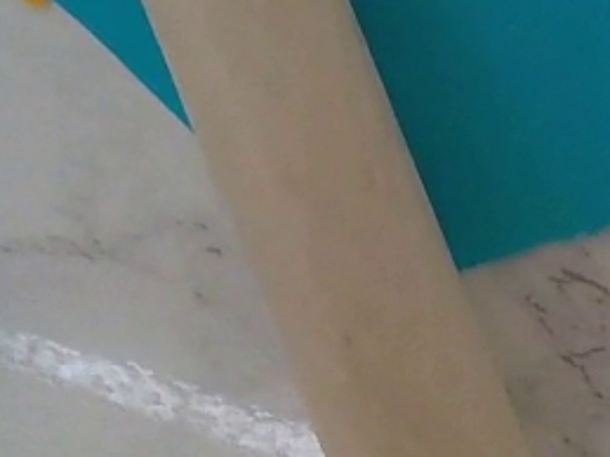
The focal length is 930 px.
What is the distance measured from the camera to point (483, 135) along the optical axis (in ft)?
0.36

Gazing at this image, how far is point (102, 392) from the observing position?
5.28 inches

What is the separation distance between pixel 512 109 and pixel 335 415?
4.1cm

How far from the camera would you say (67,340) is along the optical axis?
0.13 metres

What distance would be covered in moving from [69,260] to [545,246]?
6.4 cm

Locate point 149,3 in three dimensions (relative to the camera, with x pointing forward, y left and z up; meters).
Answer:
(0.105, 0.016, 0.024)

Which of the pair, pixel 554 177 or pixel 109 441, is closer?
pixel 554 177

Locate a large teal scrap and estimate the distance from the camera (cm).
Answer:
[491, 12], 10.6 cm

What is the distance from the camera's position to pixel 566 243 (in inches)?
4.27

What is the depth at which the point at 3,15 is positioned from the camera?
5.01 inches

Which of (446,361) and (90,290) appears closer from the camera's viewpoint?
(446,361)

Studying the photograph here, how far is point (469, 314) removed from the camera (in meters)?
0.10

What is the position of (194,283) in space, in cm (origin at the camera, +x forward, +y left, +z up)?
(12.6, 1.4, -0.7)

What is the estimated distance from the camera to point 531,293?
4.37 inches

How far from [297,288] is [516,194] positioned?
0.03 meters

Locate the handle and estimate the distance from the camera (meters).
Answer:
(302, 177), 0.098 meters

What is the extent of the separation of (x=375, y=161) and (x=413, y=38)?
0.02 m

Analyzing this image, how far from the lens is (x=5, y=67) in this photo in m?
0.13

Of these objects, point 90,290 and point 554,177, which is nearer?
point 554,177
